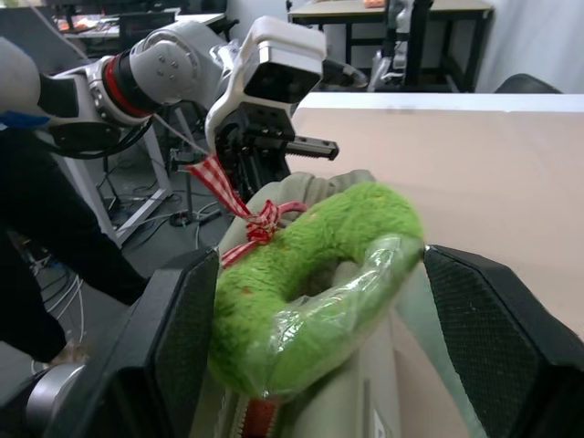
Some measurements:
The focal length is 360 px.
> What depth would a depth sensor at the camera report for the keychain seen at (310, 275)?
~12.0 cm
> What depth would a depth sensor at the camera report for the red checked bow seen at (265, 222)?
~12.4 cm
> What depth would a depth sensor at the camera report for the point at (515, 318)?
~6.4 cm
